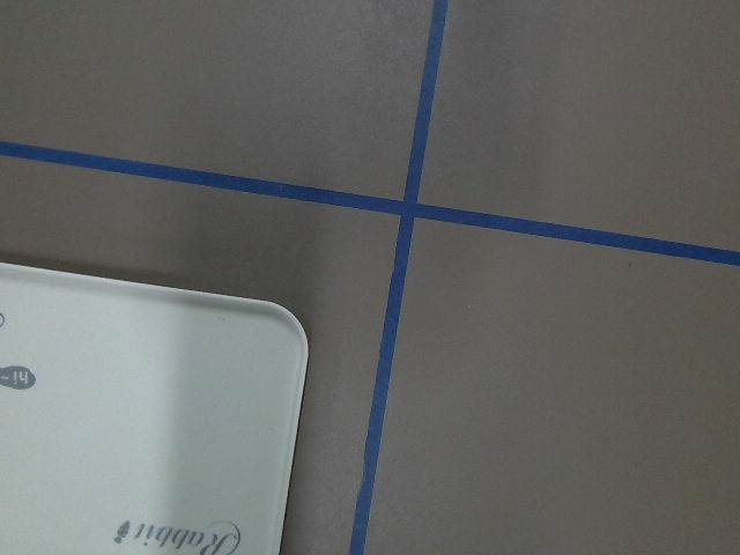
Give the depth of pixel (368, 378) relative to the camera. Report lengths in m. Approx. 0.386 m.
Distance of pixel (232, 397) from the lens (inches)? Approx. 15.0 in.
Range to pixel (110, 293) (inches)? Approx. 15.0 in.
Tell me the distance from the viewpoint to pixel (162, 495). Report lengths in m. Approx. 0.379 m.
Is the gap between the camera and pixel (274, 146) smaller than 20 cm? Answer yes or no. No.
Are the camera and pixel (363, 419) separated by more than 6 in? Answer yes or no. Yes.
